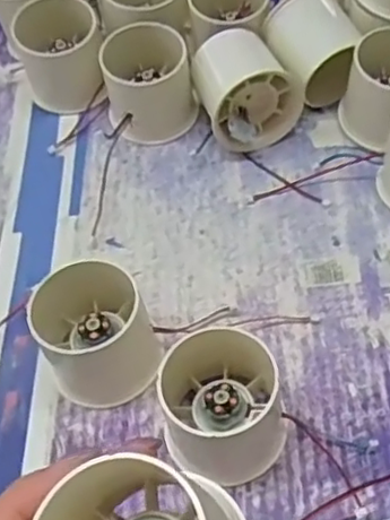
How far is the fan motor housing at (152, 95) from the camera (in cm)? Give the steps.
Edges: (149, 22), (149, 145)
Physical size ≈ 7.6 cm
Size in pixels = 145 - 22 = 123 px
Focal length ≈ 710 px
Distance from the camera = focal length × physical size / size in pixels = 710 × 7.6 / 123 = 43.9 cm
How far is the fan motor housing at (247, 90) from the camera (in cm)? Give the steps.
Edges: (224, 30), (270, 145)
Physical size ≈ 7.6 cm
Size in pixels = √((270 - 224)² + (145 - 30)²) = 124 px
Distance from the camera = focal length × physical size / size in pixels = 710 × 7.6 / 124 = 43.5 cm
